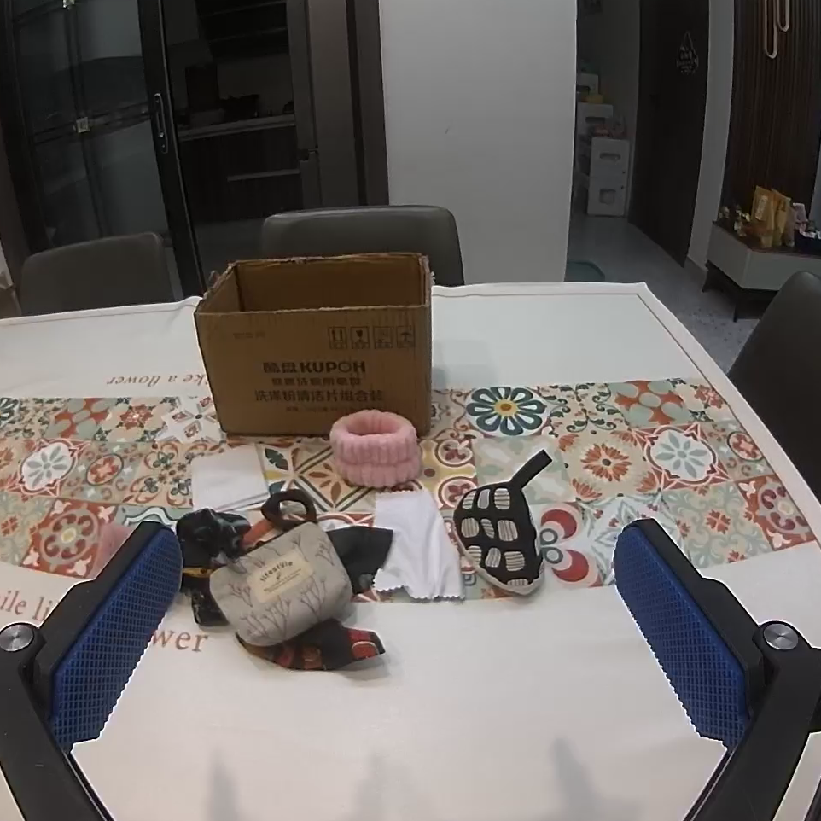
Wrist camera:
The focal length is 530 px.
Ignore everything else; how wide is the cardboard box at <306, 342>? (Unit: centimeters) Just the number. 22
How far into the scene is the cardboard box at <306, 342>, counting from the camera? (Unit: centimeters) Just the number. 49
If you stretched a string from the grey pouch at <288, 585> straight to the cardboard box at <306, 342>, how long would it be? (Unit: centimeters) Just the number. 22
